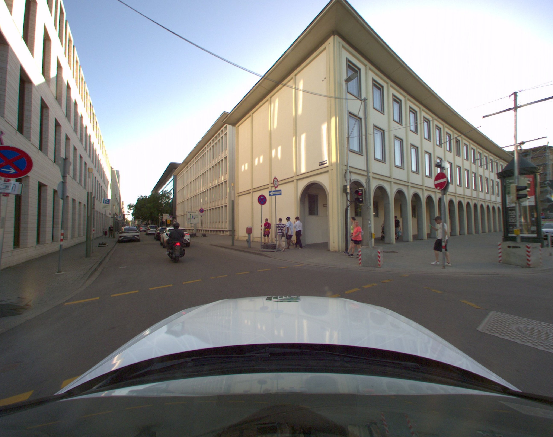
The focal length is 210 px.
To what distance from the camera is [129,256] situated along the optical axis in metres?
11.3

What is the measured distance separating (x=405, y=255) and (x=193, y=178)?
135 ft

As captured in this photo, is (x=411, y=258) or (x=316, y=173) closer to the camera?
(x=411, y=258)

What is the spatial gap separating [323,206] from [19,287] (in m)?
13.8

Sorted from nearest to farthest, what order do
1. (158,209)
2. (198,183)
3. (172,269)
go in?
(172,269)
(198,183)
(158,209)

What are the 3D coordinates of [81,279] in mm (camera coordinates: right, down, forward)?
(-5716, 1762, 5936)

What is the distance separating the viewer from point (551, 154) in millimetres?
48326

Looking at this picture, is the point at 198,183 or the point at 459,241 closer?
the point at 459,241

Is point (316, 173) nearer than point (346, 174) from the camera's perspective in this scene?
No

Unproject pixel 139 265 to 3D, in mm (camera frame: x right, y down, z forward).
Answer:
(-5725, 1927, 8423)

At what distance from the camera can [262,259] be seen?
9087 millimetres

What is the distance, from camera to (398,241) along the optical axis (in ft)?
46.5

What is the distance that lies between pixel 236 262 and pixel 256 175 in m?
9.96

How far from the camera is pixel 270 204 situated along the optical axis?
49.4 feet

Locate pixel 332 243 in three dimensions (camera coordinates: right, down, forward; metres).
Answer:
(2.66, 1.34, 10.52)

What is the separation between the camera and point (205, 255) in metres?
10.9

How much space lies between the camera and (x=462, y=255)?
28.3ft

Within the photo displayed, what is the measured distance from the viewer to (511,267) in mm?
6638

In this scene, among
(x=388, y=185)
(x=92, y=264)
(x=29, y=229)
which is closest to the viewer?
(x=92, y=264)

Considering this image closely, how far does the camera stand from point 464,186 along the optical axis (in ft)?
74.2

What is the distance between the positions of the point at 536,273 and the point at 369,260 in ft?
14.5

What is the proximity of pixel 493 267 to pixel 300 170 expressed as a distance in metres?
9.34

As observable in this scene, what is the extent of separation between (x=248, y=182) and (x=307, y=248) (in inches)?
360
